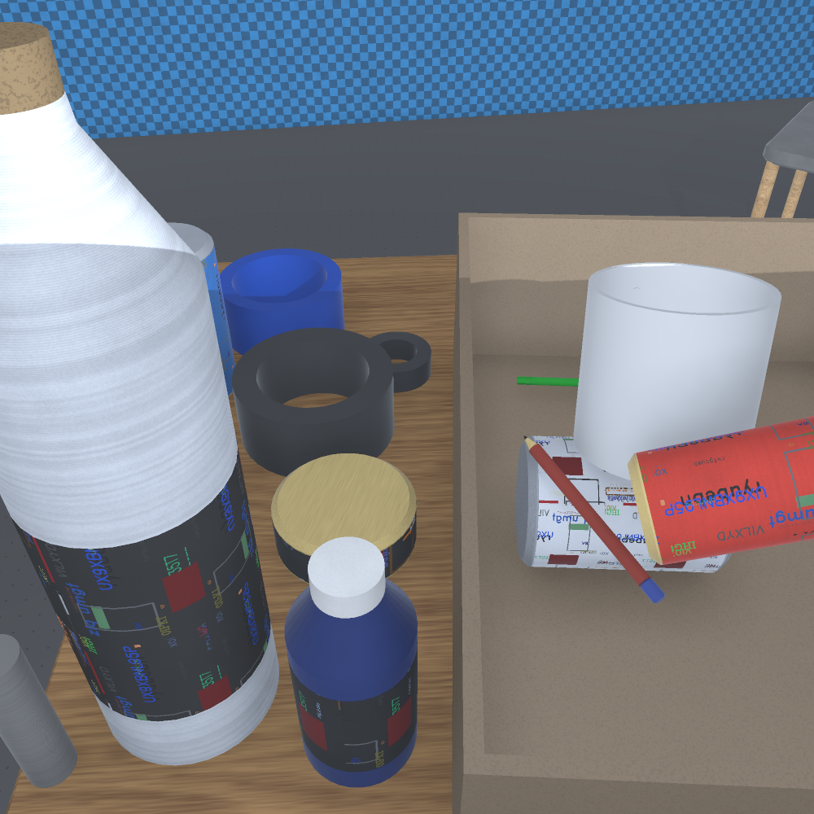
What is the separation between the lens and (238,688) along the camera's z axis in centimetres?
36.0

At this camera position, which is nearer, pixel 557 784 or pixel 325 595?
pixel 557 784

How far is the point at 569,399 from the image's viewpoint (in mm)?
582

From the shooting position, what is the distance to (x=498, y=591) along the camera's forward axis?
448 millimetres

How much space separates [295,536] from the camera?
0.438 meters

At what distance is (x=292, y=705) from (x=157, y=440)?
19.8 centimetres

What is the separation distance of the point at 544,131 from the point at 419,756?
297.7cm

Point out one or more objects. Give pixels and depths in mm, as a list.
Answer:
- bottle (353,665): 310 mm

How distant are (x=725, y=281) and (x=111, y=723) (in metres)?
0.379

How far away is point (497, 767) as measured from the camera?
0.251 metres

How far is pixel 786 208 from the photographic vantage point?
2.100 metres

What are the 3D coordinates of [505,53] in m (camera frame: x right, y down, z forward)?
(0.376, -1.356, 3.034)

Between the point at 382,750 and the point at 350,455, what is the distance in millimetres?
187

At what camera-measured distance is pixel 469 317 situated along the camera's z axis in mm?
453

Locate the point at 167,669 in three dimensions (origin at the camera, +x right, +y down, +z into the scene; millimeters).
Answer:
(-99, 108, 326)

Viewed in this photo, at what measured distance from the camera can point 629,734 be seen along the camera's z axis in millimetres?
382

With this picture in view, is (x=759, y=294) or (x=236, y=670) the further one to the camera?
(x=759, y=294)

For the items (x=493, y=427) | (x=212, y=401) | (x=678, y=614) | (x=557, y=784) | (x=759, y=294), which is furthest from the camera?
(x=493, y=427)
